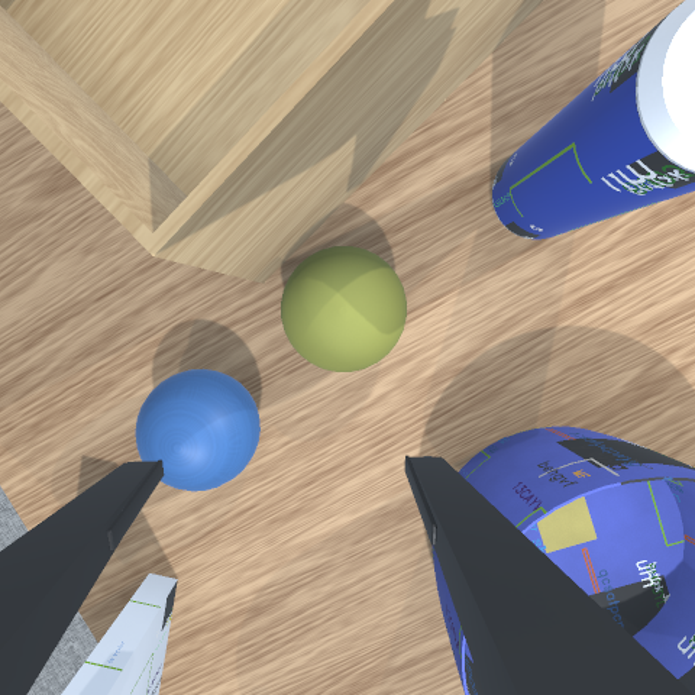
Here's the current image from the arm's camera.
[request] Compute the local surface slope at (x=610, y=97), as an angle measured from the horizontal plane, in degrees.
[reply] approximately 90°
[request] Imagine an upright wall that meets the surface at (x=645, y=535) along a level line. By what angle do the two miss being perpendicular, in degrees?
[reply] approximately 0°
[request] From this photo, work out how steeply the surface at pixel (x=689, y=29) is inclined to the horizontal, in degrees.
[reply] approximately 1°
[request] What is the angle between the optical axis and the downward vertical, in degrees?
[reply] approximately 6°
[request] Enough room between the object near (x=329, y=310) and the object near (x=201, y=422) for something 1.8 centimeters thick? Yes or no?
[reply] yes
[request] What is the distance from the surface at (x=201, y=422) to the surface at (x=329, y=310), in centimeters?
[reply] approximately 8.3 centimeters
